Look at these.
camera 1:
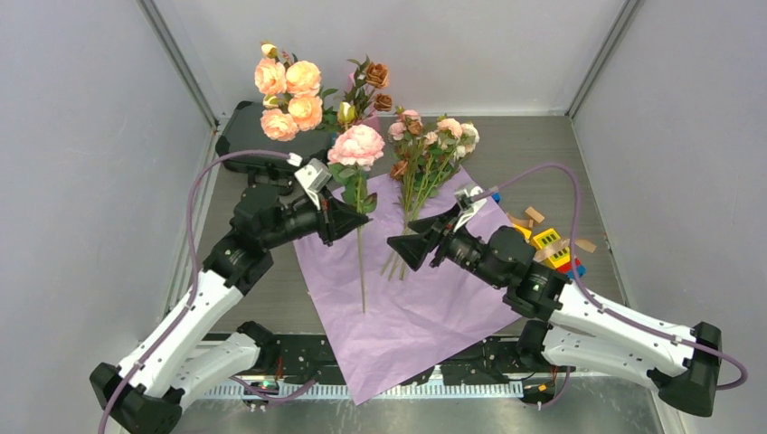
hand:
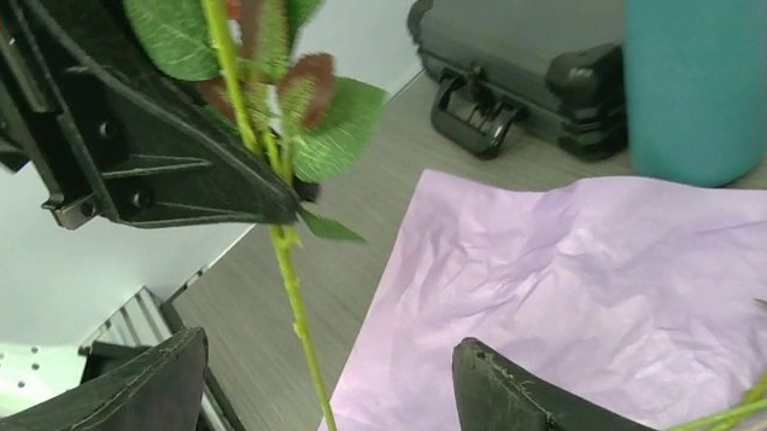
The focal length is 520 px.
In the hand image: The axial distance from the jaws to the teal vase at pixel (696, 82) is 269 mm.
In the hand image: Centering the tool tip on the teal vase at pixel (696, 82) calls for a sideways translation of 261 mm right.
